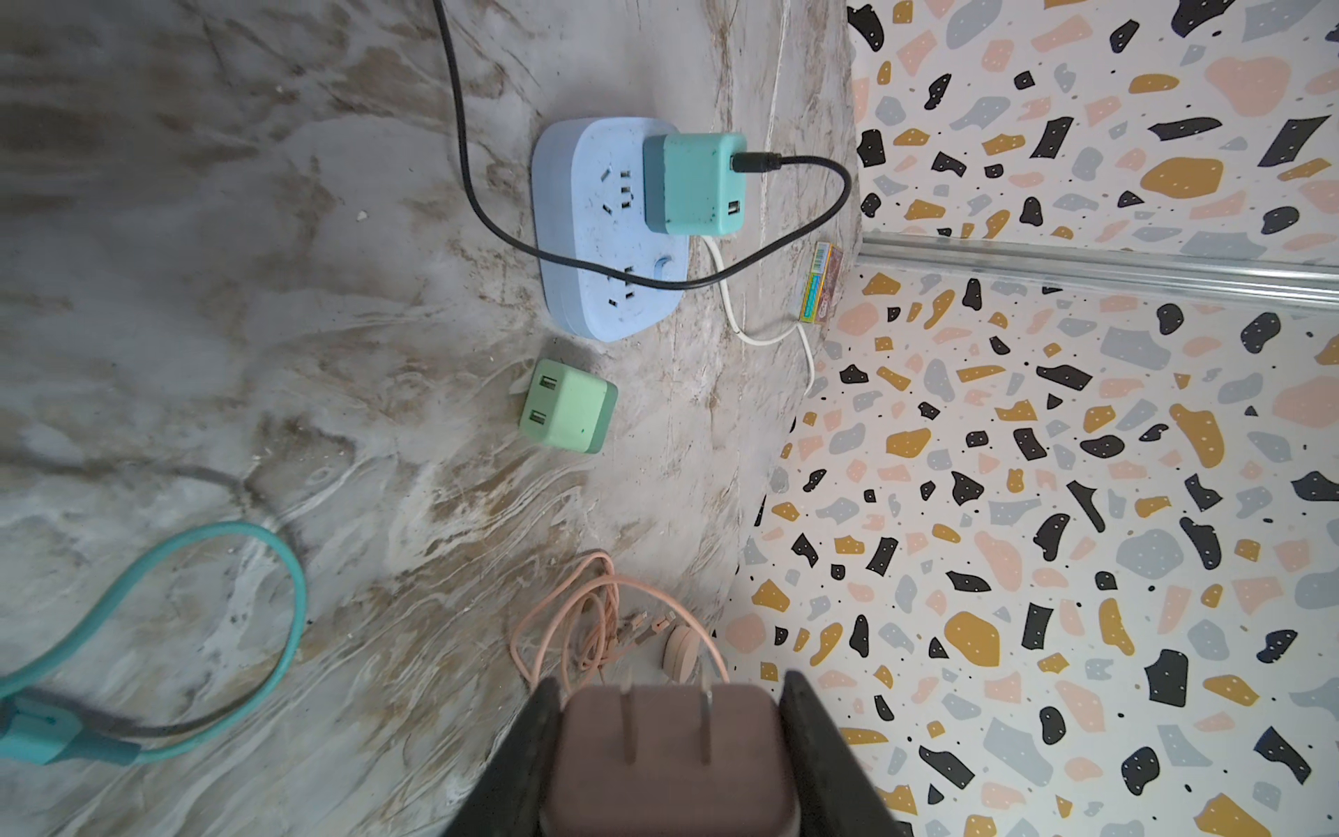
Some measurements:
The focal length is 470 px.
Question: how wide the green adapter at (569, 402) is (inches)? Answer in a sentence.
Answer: The real width of the green adapter at (569, 402) is roughly 1.9 inches.

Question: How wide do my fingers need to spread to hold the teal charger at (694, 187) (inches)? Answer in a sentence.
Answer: The physical width of the teal charger at (694, 187) comes out to 2.0 inches.

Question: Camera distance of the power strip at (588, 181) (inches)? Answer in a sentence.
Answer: Measured from the camera, the power strip at (588, 181) is 8.3 inches away.

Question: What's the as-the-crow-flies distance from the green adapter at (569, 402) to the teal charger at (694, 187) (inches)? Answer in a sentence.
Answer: The segment joining the green adapter at (569, 402) and the teal charger at (694, 187) has a length of 4.6 inches.

